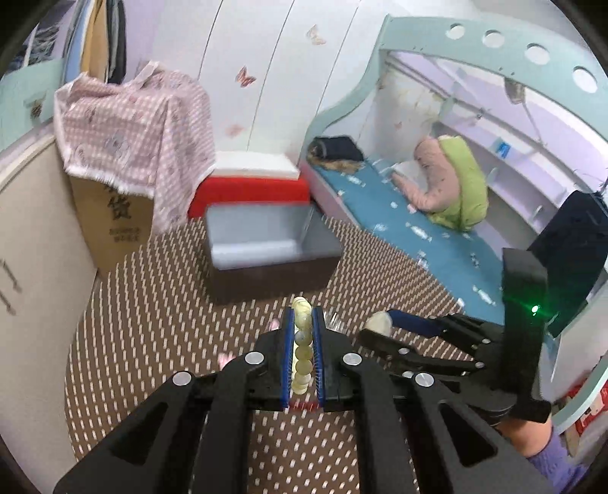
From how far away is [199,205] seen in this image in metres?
1.188

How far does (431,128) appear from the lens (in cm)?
168.9

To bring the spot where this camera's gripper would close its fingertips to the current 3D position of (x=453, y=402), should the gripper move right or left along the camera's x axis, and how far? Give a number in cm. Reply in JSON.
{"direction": "right", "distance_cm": 4.7}

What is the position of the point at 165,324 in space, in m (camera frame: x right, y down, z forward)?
(-0.144, 0.072, 0.204)

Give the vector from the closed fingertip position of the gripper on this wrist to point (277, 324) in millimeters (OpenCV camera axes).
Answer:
(-29, 40, 114)

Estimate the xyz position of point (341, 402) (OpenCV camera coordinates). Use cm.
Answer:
(1.2, 4.9, 6.6)

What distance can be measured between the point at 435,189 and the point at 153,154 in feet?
4.805

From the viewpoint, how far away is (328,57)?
3.590 ft

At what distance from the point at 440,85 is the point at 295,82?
125.6cm

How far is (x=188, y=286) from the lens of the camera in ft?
0.811

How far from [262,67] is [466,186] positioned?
1.444 metres

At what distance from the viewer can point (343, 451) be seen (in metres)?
0.158

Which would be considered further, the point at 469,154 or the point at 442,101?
the point at 442,101

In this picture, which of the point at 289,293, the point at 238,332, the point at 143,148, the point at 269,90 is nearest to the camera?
the point at 238,332

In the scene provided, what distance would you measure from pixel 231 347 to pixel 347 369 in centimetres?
17.0

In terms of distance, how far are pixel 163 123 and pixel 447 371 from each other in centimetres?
81.0

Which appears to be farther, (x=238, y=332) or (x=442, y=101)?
(x=442, y=101)

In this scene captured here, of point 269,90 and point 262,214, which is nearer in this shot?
point 262,214

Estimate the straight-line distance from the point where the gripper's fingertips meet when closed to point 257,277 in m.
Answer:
0.108

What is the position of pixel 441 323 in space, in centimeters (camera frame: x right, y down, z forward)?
(12.9, 6.5, 18.9)

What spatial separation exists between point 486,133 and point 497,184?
426 mm

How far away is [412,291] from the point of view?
34.7 cm

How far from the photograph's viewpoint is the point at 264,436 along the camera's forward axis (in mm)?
156

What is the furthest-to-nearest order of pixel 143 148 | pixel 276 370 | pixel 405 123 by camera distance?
pixel 405 123
pixel 143 148
pixel 276 370

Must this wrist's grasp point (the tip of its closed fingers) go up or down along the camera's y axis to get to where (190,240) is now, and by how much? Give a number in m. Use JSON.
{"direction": "up", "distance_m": 0.055}

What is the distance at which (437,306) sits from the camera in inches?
13.28

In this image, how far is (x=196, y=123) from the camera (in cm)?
84.8
